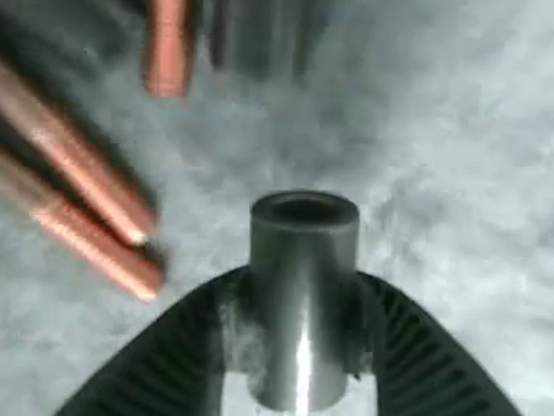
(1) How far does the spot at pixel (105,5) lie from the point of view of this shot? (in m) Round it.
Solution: The spot at pixel (105,5) sits about 0.12 meters away.
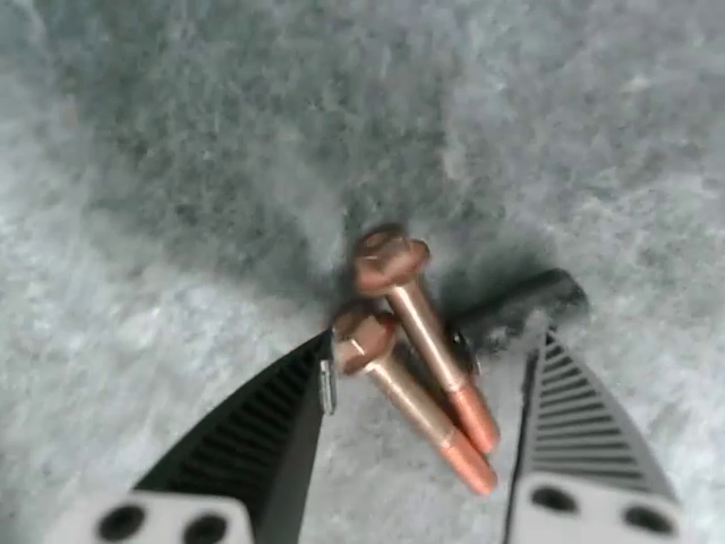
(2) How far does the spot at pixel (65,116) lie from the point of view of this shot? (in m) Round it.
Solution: The spot at pixel (65,116) sits about 0.11 meters away.
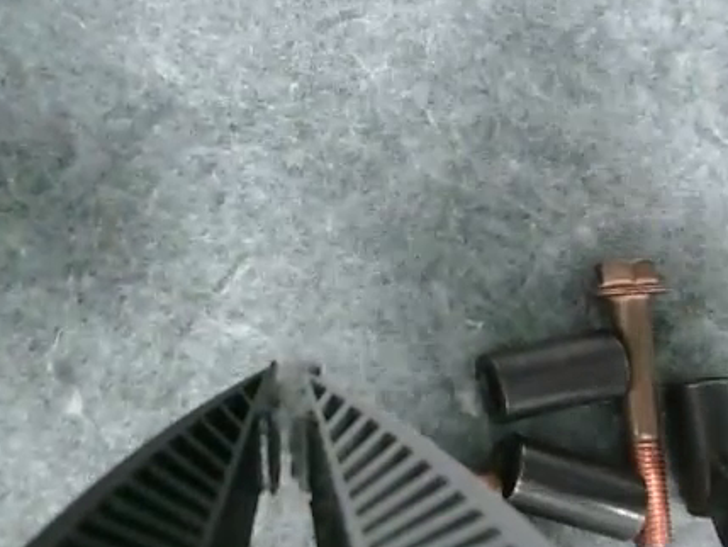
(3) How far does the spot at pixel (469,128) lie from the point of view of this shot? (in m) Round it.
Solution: The spot at pixel (469,128) sits about 0.21 meters away.
